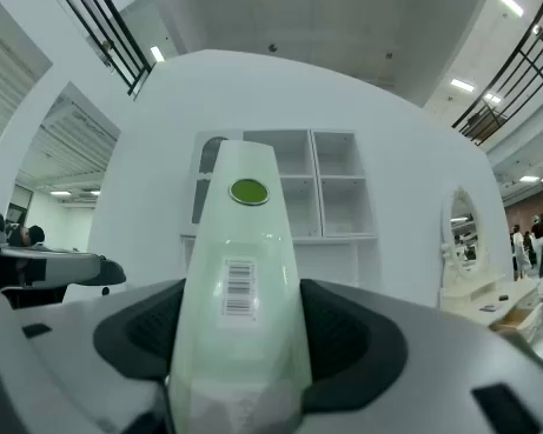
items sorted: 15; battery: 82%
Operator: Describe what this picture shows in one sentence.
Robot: A gripper holds a pale green, tapered object with a barcode label and a green oval on it, in front of a white wall with a white shelf unit, in a bright room with a white vanity table to the right.
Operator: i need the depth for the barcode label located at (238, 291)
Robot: Approximately 0.094 m.
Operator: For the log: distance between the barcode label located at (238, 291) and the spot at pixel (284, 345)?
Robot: Around 0.037 m, point to point.
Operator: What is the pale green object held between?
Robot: The gripper's two black fingers
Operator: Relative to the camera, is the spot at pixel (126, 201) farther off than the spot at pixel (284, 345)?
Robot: Yes
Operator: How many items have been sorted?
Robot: 15 items
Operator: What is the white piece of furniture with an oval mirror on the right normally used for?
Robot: It is used for sitting at to groom or put on makeup.
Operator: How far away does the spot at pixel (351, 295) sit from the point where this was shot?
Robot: It's about 0.085 m away.
